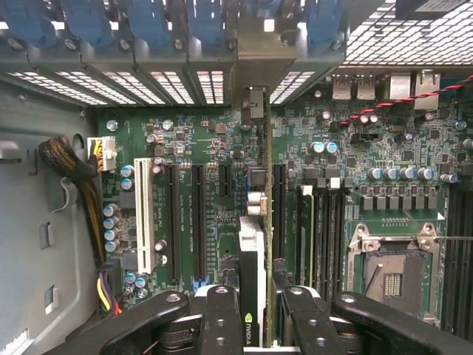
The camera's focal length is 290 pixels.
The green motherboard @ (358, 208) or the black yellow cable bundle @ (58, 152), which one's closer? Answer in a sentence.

The closer one is the black yellow cable bundle.

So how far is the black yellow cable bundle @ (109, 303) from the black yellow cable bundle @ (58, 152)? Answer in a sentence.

That's roughly 102 mm.

